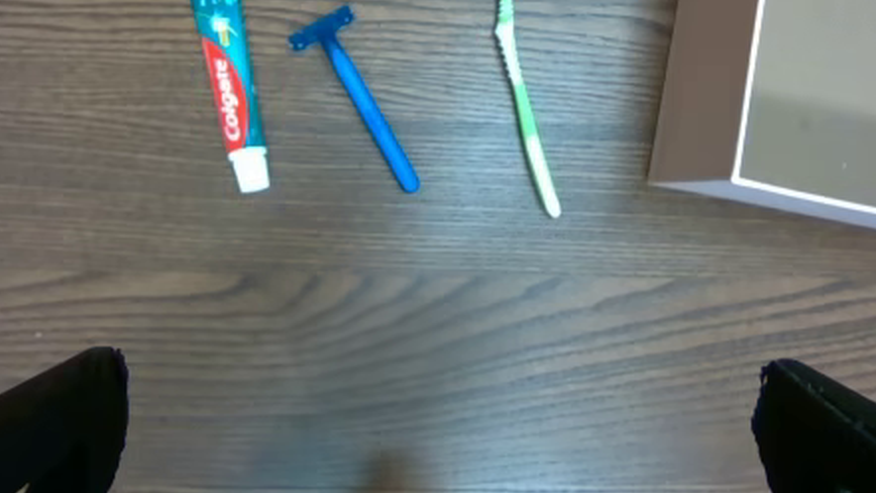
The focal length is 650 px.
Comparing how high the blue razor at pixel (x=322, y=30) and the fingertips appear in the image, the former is higher.
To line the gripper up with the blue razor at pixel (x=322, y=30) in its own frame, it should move 0.071 m to the left and 0.027 m down.
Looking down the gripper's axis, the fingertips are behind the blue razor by 0.292 m.
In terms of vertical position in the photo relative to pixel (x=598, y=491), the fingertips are further up.
